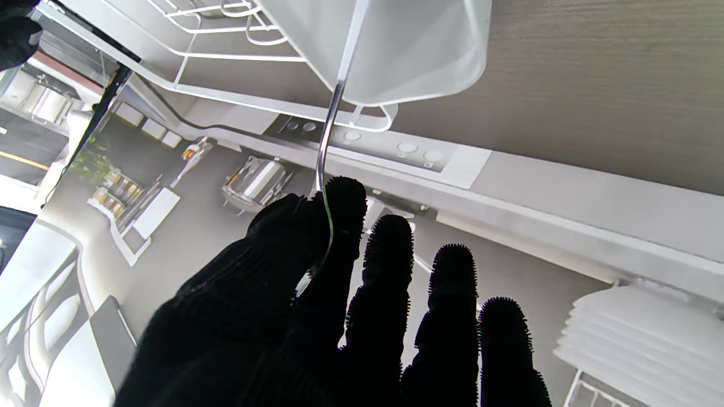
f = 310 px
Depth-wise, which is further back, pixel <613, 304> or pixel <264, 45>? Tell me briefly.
Pixel <264, 45>, it's more distant.
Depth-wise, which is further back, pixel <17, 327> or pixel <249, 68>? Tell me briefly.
Pixel <17, 327>, it's more distant.
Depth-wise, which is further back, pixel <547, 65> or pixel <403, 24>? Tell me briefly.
Pixel <547, 65>, it's more distant.
